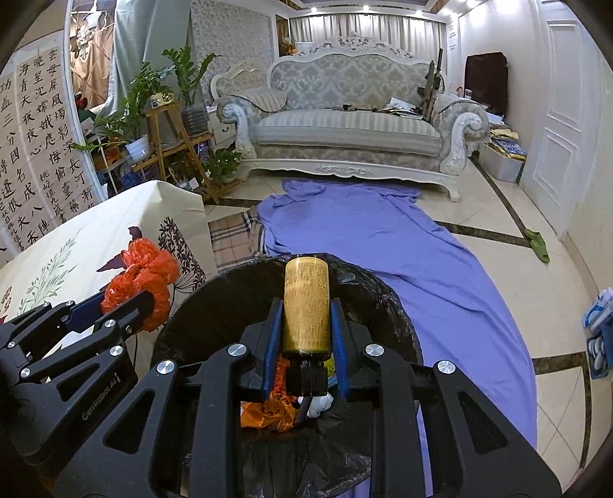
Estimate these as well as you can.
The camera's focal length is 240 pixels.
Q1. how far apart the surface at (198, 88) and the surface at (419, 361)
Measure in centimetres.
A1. 172.4 centimetres or so.

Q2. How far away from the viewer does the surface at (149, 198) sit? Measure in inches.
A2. I'd say 12.6 inches.

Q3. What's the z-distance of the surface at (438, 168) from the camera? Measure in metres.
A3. The depth is 1.298 metres.

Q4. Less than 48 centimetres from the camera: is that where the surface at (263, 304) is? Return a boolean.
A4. true

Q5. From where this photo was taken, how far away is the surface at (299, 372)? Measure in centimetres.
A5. Roughly 9.3 centimetres from the viewpoint.

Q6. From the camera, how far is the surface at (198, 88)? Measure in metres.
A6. It's roughly 1.172 metres from the lens.

